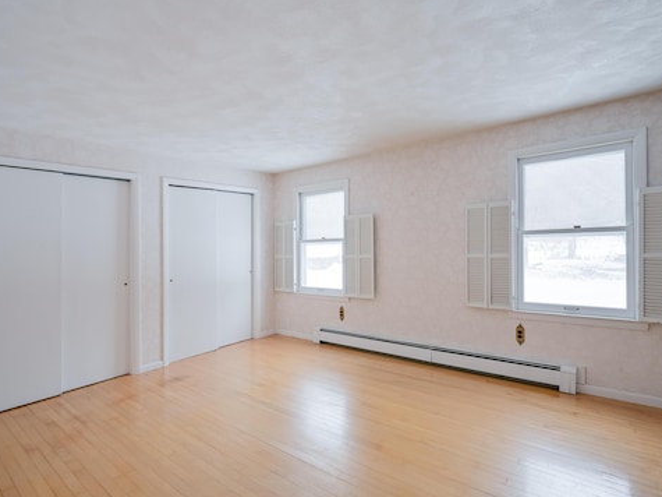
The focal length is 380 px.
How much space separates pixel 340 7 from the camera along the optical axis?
1878mm

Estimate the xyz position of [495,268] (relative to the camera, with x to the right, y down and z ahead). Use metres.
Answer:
(1.68, 0.21, 3.86)

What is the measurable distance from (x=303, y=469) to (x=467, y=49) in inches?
110

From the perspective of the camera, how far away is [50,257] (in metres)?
3.66

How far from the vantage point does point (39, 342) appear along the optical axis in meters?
3.59

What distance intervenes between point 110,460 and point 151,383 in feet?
4.96

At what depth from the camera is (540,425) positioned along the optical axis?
291cm

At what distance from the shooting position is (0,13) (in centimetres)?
183

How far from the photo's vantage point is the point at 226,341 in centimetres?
537

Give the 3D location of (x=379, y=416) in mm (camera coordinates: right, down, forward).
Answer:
(400, 1383, 3104)

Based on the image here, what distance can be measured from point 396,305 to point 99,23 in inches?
154

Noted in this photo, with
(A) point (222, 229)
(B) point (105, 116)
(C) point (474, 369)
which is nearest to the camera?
(B) point (105, 116)

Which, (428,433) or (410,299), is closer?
(428,433)

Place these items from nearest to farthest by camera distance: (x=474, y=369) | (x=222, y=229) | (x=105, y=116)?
(x=105, y=116) → (x=474, y=369) → (x=222, y=229)

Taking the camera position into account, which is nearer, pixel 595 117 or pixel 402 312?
pixel 595 117

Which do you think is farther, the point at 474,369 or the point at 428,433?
the point at 474,369

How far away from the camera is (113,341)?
4.18m

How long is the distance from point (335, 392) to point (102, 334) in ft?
8.62

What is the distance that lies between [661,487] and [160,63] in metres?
3.92

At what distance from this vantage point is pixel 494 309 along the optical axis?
12.9ft

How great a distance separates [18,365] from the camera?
11.4ft

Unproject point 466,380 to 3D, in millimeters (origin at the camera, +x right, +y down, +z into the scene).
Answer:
(1387, 1353, 3885)

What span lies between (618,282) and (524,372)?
116cm
